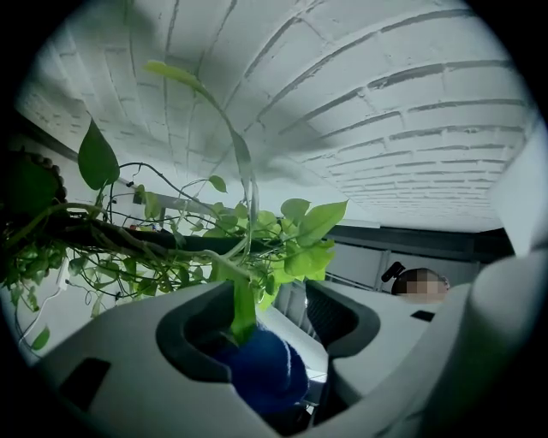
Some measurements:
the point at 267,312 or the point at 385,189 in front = the point at 385,189
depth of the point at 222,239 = 18 in
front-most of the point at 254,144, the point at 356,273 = the point at 254,144
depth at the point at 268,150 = 14 in
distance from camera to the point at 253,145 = 13 in
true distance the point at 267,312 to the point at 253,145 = 161 in
